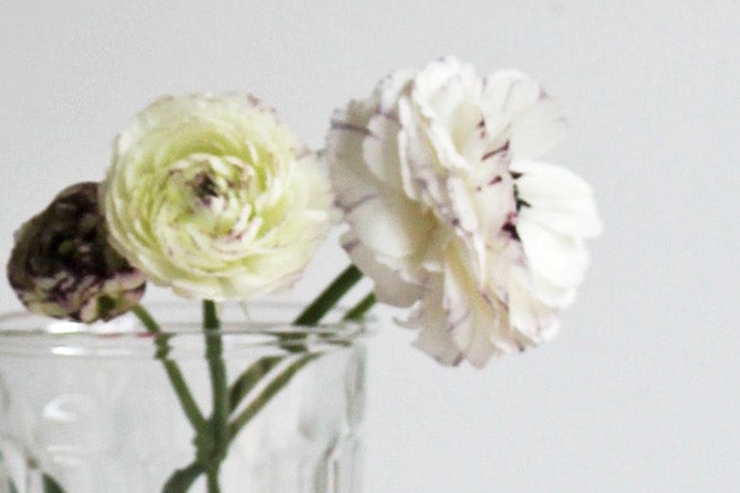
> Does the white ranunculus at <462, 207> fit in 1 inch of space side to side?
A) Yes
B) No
B
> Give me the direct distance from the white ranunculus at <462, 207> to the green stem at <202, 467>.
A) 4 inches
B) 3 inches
A
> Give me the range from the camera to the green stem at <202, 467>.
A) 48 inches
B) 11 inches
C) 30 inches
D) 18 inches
C
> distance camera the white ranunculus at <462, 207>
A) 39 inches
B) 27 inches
B
